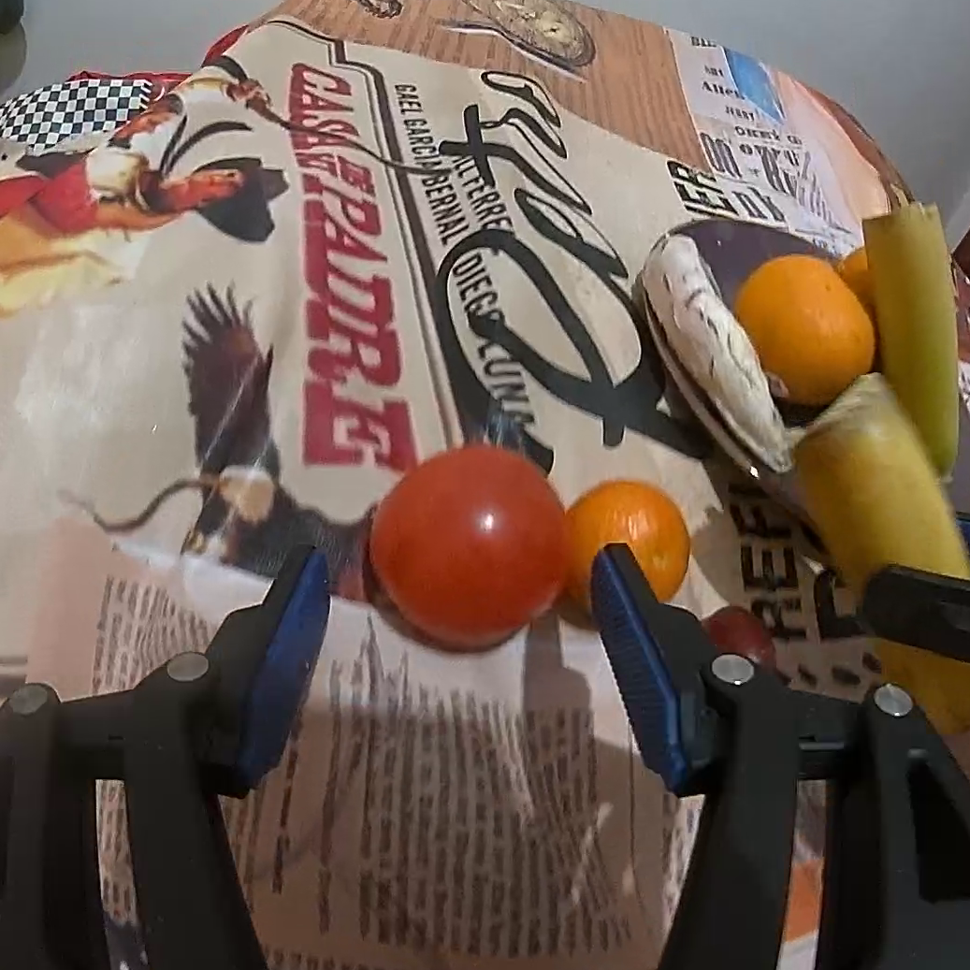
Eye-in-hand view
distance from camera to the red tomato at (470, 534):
12.1 centimeters
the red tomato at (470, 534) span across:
4.5 centimeters
